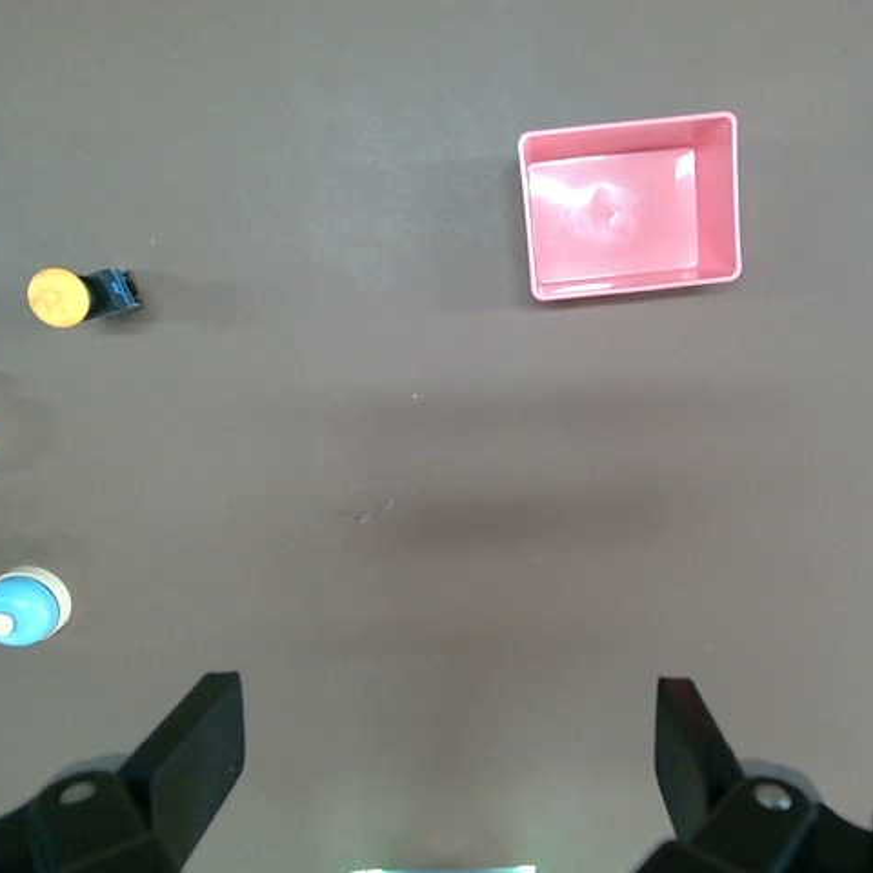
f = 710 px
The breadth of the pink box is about 6.0 inches.
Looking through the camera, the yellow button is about 18.3 inches away.
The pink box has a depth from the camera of 21.1 inches.
